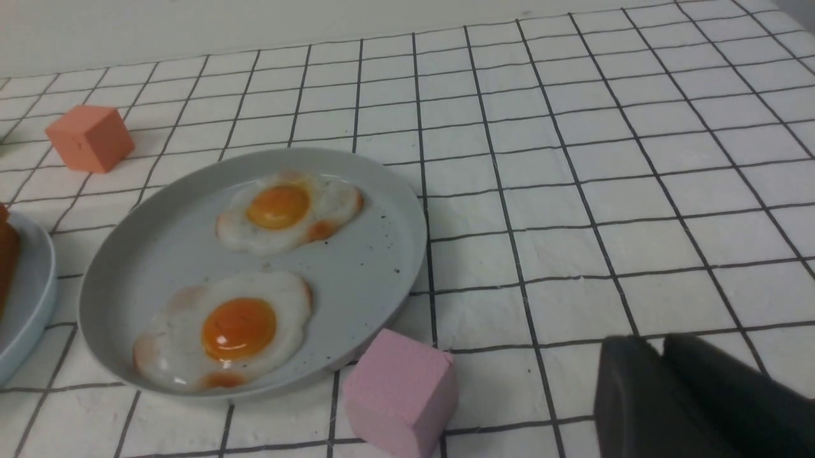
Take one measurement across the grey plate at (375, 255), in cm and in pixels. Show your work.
True size ≈ 18.2 cm
Edges: (78, 313), (426, 238)
Size in pixels = √((426 - 78)² + (313 - 238)²) = 356 px
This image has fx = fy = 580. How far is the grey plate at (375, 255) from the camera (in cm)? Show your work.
Distance = focal length · true size / size in pixels = 580 · 18.2 / 356 = 29.7 cm
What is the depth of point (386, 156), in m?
0.40
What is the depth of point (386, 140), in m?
0.41
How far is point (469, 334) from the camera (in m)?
0.28
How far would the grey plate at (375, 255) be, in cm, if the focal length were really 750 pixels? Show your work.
Distance = focal length · true size / size in pixels = 750 · 18.2 / 356 = 38.3 cm
